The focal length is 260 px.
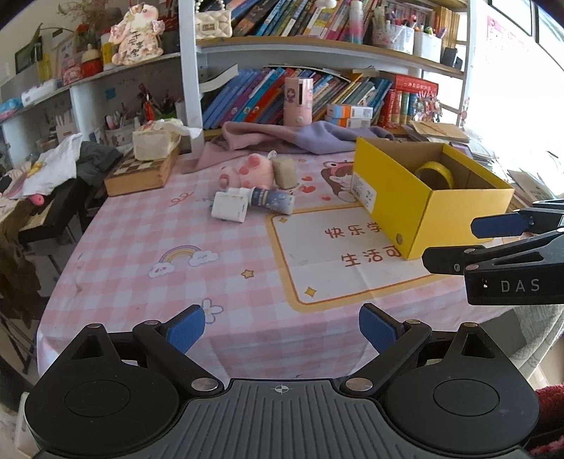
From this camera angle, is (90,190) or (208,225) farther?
(90,190)

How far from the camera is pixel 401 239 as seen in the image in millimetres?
368

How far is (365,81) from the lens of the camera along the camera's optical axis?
2.416 ft

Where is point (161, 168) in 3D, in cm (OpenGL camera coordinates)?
(-26.8, 16.5, -51.8)

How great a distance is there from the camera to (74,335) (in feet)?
0.802

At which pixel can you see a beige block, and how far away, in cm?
(284, 172), 47.1 cm

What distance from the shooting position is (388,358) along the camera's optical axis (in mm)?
70

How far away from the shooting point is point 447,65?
0.635 m

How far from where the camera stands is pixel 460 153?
0.448 meters

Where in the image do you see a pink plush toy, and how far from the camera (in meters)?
(249, 174), 0.460 meters

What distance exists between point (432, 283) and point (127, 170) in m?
0.635

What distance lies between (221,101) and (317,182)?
1.412ft

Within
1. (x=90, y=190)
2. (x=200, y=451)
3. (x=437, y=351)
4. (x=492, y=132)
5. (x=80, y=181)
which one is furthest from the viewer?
(x=492, y=132)

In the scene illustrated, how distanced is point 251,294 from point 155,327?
0.225m

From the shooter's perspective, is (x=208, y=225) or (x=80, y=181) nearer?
(x=208, y=225)

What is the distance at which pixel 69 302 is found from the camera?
283mm

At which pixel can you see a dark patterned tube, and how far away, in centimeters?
(271, 200), 43.1 centimeters

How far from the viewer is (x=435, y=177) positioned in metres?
0.482

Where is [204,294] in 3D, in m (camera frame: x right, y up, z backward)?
(-0.098, -0.063, -0.314)

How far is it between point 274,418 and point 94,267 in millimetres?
418

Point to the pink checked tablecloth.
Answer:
(148, 254)
